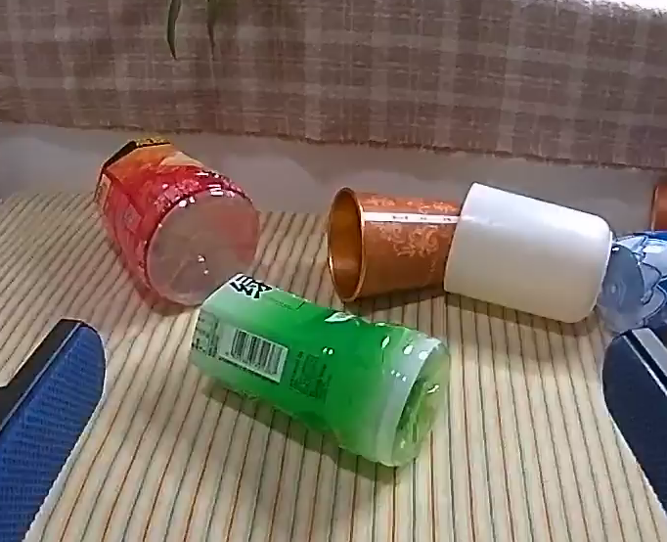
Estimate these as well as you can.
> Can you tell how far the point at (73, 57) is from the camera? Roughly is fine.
0.41 m
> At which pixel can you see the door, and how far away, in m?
can't see any door
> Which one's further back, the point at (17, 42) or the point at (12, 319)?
the point at (17, 42)
